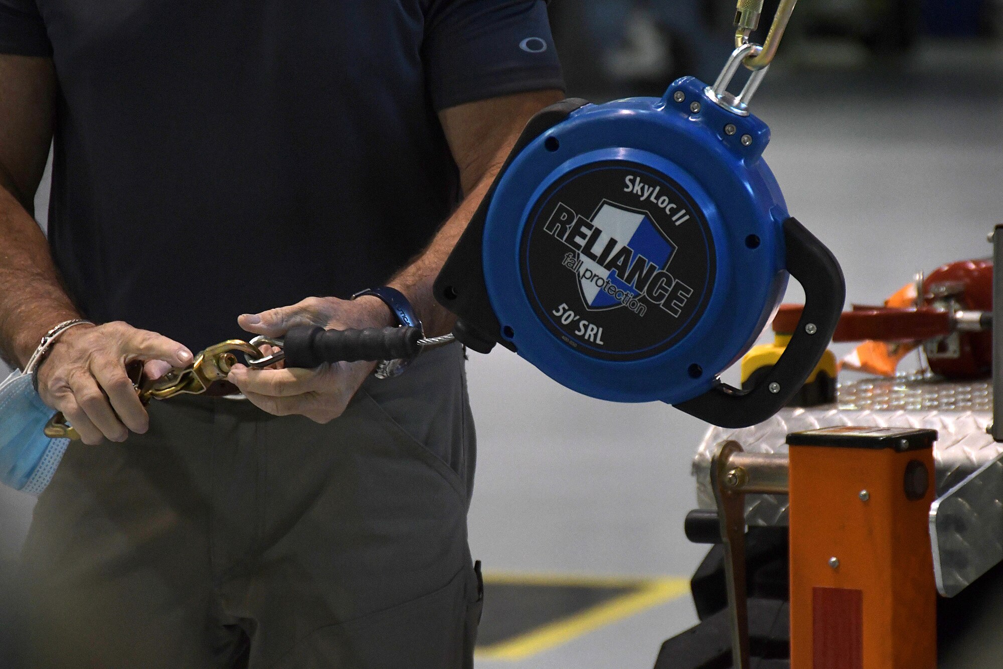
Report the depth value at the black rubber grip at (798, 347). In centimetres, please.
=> Approximately 134.5 centimetres
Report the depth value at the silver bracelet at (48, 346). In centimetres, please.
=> Approximately 161.2 centimetres
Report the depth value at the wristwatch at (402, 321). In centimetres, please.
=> Approximately 157.5 centimetres
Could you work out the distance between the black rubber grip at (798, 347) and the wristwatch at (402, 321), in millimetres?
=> Approximately 390 millimetres
